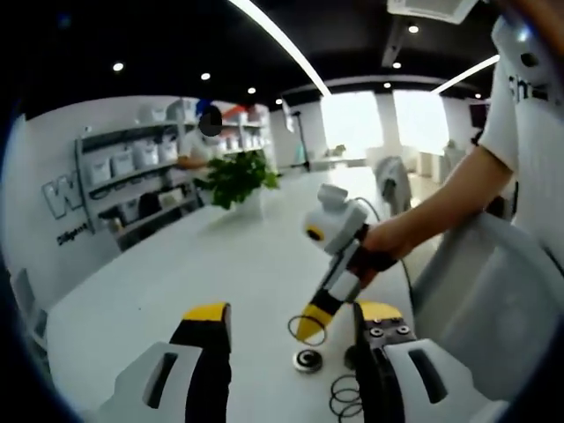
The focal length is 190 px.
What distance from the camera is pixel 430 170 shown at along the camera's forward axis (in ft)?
11.49

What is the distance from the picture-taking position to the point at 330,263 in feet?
0.84

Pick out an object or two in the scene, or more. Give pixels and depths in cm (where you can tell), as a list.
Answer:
- person [206, 131]
- wheel [307, 360]: 19.5 cm
- held ring [306, 327]

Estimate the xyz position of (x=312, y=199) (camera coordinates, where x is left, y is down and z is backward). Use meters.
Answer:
(-0.129, -0.092, -0.981)

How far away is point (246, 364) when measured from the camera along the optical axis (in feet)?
0.70

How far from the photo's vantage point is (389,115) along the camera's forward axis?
3899 mm

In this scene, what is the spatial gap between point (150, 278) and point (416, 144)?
18.142ft

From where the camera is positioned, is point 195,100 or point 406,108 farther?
point 406,108

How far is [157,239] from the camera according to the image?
2.665 feet

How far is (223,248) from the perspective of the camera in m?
0.60

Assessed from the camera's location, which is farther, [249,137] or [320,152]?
[320,152]

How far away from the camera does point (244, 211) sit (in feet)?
2.83

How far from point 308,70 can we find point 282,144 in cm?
254.1

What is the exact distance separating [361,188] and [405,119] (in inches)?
176.63

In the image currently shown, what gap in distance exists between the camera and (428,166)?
3494 millimetres

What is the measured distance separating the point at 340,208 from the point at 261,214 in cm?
67.5

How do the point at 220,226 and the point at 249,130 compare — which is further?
the point at 249,130

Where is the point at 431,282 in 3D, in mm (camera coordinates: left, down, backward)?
(-251, 114, -243)
